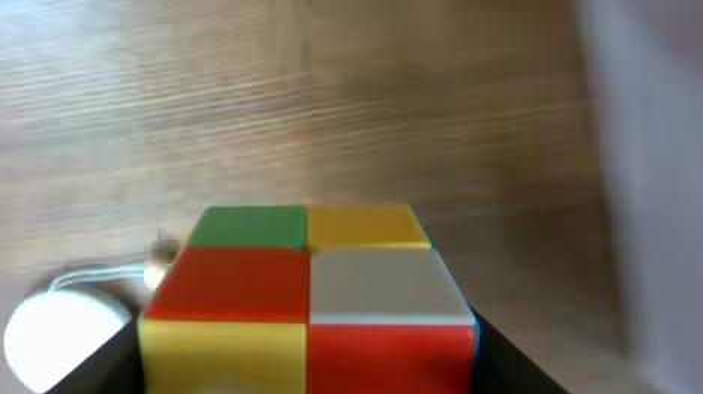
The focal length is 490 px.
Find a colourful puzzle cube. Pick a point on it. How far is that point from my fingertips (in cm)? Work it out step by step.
Where the fingertips would meet: pixel (307, 323), depth ≈ 9.5 cm
Colourful puzzle cube: pixel (306, 324), depth ≈ 7.0 cm
Ahead = object depth - fingertip depth = 7.0 - 9.5 = -2.5 cm
Right of the fingertips ≈ 0.0 cm
Down from the fingertips ≈ -0.9 cm
Total distance = √(ahead² + right² + down²) = √((-2.5)² + 0.0² + (-0.9)²) = 2.7 cm
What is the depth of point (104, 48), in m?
0.16
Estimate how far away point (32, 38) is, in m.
0.16
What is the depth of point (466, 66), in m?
0.17
